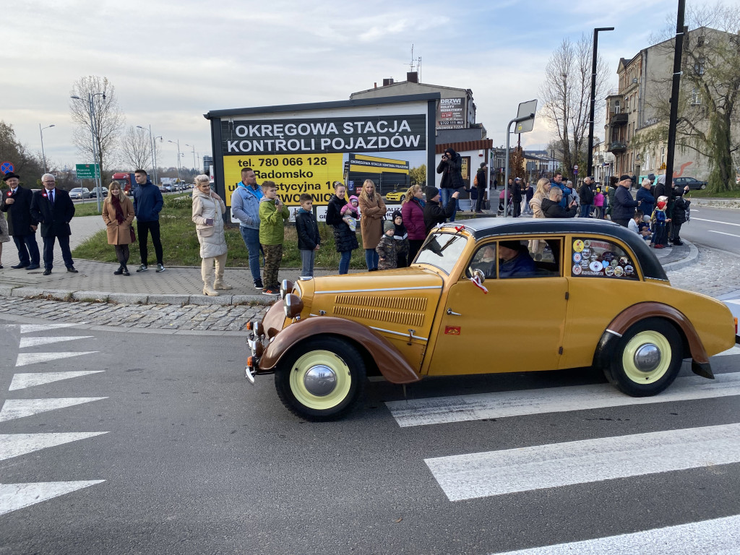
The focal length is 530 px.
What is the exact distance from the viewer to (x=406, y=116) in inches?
594

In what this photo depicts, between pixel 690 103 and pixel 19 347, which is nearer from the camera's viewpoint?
pixel 19 347

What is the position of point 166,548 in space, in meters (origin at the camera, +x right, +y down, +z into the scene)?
(-1.10, 1.46, 2.86)

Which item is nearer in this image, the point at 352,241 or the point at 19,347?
the point at 19,347

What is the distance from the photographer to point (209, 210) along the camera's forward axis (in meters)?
9.00

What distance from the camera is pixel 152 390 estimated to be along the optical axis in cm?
529

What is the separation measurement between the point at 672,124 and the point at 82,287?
16.0 meters

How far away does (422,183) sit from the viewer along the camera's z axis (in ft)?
50.7

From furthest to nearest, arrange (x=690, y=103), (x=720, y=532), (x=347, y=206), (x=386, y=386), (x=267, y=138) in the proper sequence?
1. (x=690, y=103)
2. (x=267, y=138)
3. (x=347, y=206)
4. (x=386, y=386)
5. (x=720, y=532)

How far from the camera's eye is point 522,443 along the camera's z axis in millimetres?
4062

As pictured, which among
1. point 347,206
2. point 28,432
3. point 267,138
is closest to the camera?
point 28,432

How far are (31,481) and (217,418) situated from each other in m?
1.41

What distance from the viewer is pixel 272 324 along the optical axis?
4.99m

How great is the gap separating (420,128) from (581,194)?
5534mm

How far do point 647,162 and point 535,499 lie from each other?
65.8 meters

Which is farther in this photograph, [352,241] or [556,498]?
[352,241]

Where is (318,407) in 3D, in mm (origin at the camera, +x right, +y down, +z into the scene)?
(-435, 1092, 4465)

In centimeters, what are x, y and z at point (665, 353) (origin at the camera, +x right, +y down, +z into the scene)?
(275, 71, 494)

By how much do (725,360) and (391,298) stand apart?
4106 millimetres

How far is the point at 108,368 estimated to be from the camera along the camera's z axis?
19.5 feet

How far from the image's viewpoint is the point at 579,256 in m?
4.93

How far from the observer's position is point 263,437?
422 centimetres

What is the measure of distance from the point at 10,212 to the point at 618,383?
12.2 m
